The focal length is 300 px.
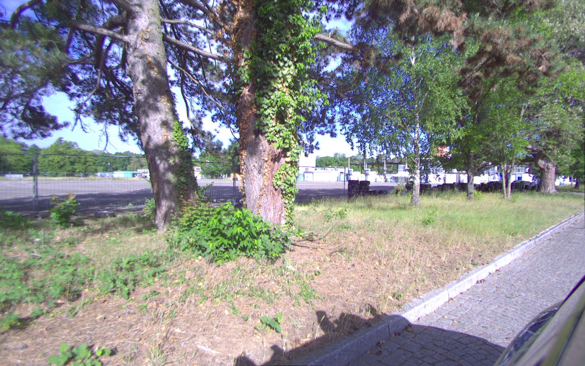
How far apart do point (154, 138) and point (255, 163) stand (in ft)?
7.73

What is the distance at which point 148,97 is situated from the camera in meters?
5.82

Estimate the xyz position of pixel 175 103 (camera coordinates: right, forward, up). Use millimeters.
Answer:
(-2431, 6527, 1570)

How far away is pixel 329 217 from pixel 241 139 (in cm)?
399

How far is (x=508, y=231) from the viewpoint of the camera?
7.43m

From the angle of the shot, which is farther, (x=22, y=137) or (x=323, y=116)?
(x=323, y=116)

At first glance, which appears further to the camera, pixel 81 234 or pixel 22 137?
pixel 22 137

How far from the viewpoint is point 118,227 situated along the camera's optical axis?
6.97 m

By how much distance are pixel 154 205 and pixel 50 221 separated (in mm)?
3231

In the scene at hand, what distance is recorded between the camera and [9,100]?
8828 mm

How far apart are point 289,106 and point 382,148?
947 cm

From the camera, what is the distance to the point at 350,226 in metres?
6.78

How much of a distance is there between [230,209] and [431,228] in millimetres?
4870

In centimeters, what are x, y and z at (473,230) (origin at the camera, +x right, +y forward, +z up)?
(428, 700, -113)

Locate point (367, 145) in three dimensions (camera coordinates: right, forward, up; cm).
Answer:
(377, 1443, 154)

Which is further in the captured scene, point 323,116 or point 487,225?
point 323,116

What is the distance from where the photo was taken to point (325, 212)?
346 inches

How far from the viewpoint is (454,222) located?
23.4 ft

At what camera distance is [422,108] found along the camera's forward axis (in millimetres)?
13047

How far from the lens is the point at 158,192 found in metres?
5.75

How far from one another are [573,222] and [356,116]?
9079mm

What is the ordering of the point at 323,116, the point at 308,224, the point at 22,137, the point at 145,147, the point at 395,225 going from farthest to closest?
the point at 323,116, the point at 22,137, the point at 395,225, the point at 308,224, the point at 145,147

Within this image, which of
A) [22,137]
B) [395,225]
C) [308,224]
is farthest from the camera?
[22,137]
